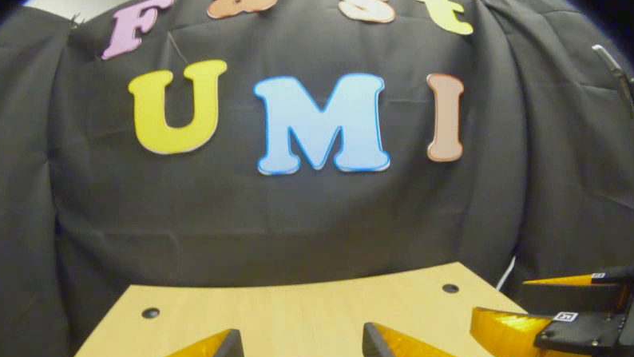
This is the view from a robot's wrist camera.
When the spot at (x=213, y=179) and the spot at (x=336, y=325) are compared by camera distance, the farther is the spot at (x=213, y=179).
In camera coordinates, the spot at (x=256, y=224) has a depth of 78.6 cm.
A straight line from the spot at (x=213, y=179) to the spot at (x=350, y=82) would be 56.6 cm long.
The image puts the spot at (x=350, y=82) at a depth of 77.4 cm.
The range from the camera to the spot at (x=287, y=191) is 79.3 cm.
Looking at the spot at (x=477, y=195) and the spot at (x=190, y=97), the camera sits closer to the spot at (x=190, y=97).
